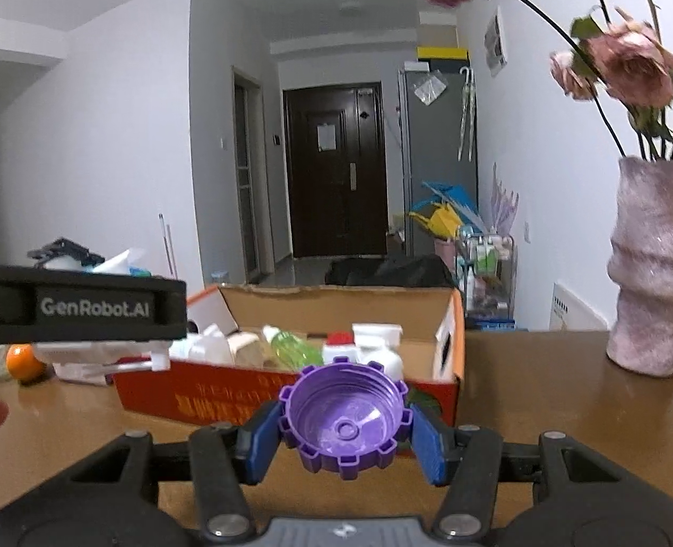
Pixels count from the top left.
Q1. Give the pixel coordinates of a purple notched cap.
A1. (345,424)

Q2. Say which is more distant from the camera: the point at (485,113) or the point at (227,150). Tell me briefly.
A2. Looks like the point at (227,150).

